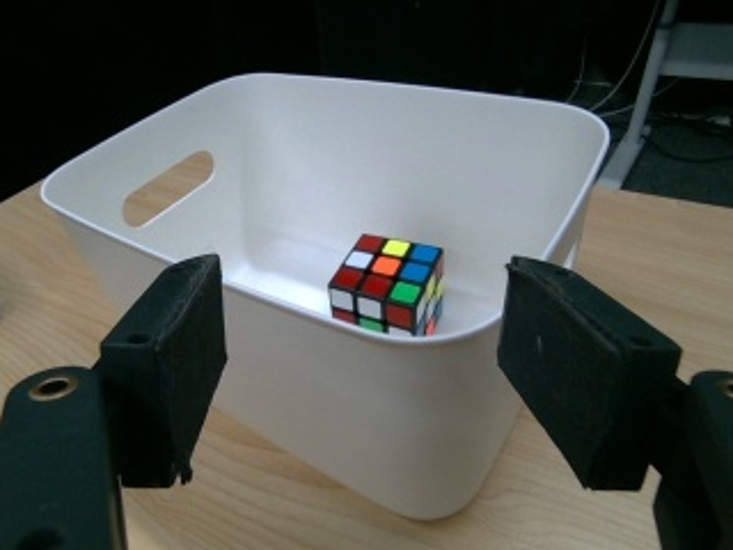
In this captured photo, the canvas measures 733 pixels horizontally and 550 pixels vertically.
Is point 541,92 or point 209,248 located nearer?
point 209,248

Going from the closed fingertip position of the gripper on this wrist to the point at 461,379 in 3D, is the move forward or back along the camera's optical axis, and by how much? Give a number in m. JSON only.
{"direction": "forward", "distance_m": 0.053}

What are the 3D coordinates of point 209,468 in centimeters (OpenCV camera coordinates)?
(-9.2, 11.4, 28.5)

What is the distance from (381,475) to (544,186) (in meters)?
0.179

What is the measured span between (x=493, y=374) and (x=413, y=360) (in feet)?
0.125

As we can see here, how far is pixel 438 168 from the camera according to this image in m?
0.322

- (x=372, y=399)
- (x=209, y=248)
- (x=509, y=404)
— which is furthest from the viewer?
(x=209, y=248)

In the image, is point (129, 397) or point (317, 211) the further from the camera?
point (317, 211)

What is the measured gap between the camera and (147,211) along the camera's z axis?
0.508 metres

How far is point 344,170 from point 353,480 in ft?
0.691

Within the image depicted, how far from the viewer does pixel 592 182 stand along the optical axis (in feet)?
0.682

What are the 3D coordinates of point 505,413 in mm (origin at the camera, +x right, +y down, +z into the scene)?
(60, 60, 223)

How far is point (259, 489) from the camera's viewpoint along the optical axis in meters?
0.274

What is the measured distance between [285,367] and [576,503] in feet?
0.548

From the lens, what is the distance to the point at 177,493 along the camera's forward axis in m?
0.275

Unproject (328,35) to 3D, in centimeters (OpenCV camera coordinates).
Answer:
(-11.8, -73.6, 152.0)

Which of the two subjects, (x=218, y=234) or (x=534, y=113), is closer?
(x=534, y=113)

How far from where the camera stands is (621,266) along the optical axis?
1.256 ft

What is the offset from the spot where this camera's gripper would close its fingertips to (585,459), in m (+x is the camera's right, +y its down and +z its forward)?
(0.034, 0.021, -0.035)

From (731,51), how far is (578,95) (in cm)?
51.4

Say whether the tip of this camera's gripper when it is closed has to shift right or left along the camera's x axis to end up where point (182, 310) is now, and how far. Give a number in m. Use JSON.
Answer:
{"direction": "left", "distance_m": 0.027}

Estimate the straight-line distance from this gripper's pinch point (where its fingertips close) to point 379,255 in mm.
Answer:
208

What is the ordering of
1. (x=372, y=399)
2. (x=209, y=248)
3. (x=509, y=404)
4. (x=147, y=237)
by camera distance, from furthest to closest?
(x=209, y=248) > (x=147, y=237) > (x=509, y=404) > (x=372, y=399)

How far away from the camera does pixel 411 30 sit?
5.108ft

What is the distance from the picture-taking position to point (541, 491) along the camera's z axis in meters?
0.263

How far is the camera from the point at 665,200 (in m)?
0.438

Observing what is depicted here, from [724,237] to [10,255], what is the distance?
63.4cm
